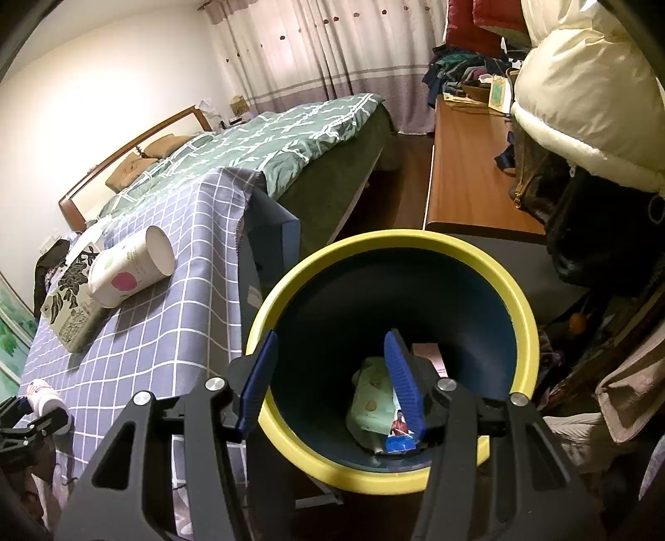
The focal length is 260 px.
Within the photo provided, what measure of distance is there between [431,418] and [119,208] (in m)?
2.19

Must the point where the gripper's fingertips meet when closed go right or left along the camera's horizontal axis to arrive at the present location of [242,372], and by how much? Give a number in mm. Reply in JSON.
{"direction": "left", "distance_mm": 33}

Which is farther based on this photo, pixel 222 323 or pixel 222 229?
pixel 222 229

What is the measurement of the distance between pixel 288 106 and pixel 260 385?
10.875 ft

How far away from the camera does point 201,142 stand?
2.01 meters

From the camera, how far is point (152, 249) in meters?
0.20

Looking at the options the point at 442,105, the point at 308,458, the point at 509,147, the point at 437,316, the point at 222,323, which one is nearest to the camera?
the point at 308,458

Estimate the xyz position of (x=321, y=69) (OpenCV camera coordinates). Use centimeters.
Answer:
(-9.1, -223.6, 218.0)

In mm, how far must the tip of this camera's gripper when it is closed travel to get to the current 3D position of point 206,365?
101

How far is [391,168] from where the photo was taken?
2013 millimetres

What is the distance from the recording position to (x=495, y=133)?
2.368 feet

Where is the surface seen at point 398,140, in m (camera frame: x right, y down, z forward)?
(0.735, -1.409, 2.409)

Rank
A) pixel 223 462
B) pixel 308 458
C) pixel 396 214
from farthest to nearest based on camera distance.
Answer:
pixel 396 214 → pixel 308 458 → pixel 223 462

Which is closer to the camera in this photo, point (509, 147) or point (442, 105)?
point (509, 147)

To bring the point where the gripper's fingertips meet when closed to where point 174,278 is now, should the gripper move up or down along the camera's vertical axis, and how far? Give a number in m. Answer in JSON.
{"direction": "up", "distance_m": 0.030}

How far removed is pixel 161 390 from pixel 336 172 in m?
1.12

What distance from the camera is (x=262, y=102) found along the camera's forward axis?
2.66m

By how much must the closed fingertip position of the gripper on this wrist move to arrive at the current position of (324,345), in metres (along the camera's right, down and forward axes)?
(-0.008, 0.048, 0.157)

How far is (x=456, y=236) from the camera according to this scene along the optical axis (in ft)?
1.45

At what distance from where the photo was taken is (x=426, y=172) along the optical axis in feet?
6.00

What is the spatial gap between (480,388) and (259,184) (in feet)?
1.44

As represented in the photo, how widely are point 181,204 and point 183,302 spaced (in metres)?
0.21

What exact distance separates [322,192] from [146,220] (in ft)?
2.53

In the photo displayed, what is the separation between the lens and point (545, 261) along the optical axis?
363 mm

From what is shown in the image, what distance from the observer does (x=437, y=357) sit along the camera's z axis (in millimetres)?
297

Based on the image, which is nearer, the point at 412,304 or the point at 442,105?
the point at 412,304

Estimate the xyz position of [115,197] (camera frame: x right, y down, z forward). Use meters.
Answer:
(-1.840, -0.638, 1.544)
